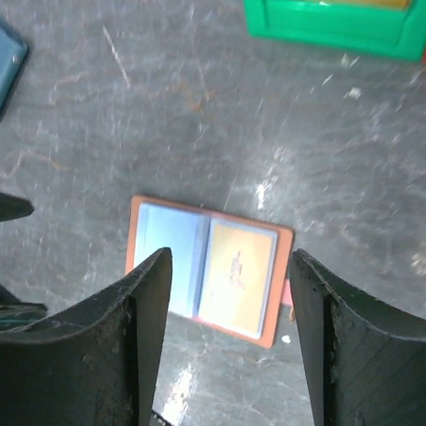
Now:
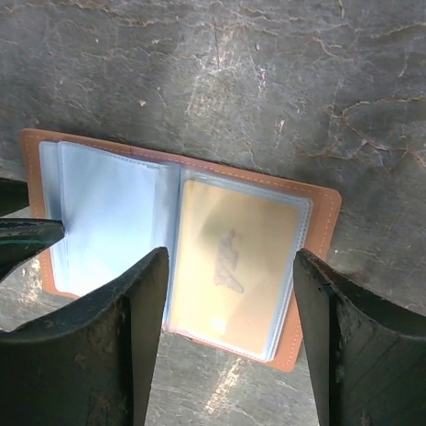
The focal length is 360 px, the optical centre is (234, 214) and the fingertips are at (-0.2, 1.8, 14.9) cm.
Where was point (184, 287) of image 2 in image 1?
[209, 289]
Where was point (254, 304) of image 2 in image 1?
[250, 298]
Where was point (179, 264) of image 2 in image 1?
[208, 273]
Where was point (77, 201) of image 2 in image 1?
[152, 238]
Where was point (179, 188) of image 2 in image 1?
[209, 228]
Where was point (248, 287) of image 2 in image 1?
[248, 286]
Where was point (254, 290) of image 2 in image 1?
[251, 288]
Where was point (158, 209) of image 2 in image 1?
[196, 241]
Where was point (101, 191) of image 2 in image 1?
[166, 231]
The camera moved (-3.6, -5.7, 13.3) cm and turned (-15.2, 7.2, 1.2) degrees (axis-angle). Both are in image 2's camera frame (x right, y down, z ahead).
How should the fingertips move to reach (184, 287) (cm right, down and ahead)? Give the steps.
Match in image 1: (209, 289)
Lens distortion: small
Corrected for the turn = (209, 289) rotated by (15.2, -7.2, -1.2) degrees = (164, 194)
Shift in y = 194 − 287 = -93 px
Pixels from centre = 194 − 214 = -20 px
Depth = (focal length × move down − pixels from centre × move ahead) / shift = (360 × (-5.7) − (-20) × 13.3) / (-93) = (-2052 − (-266)) / (-93) = -1786 / (-93) = 19.2 cm
Right of the camera = (x − centre x) × depth / focal length = (184 − 234) × 19.2 / 360 = -2.7 cm
Down from the camera = (y − centre y) × depth / focal length = (287 − 214) × 19.2 / 360 = 3.9 cm
Offset = (right, down, depth) − fingertips = (-2.7, 3.9, 19.2) − (-0.2, 1.8, 14.9) = (-2.5, 2.1, 4.3) cm
Would the fingertips close on that exact spot? no
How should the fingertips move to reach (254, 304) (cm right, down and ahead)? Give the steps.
Match in image 1: (250, 298)
Lens distortion: small
Corrected for the turn = (250, 298) rotated by (15.2, -7.2, -1.2) degrees = (205, 201)
Shift in y = 201 − 304 = -103 px
Pixels from centre = 201 − 214 = -13 px
Depth = (focal length × move down − pixels from centre × move ahead) / shift = (360 × (-5.7) − (-13) × 13.3) / (-103) = (-2052 − (-172.9)) / (-103) = -1879.1 / (-103) = 18.2 cm
Right of the camera = (x − centre x) × depth / focal length = (254 − 234) × 18.2 / 360 = 1.0 cm
Down from the camera = (y − centre y) × depth / focal length = (304 − 214) × 18.2 / 360 = 4.5 cm
Offset = (right, down, depth) − fingertips = (1.0, 4.5, 18.2) − (-0.2, 1.8, 14.9) = (1.2, 2.7, 3.3) cm
Would the fingertips close on that exact spot? no
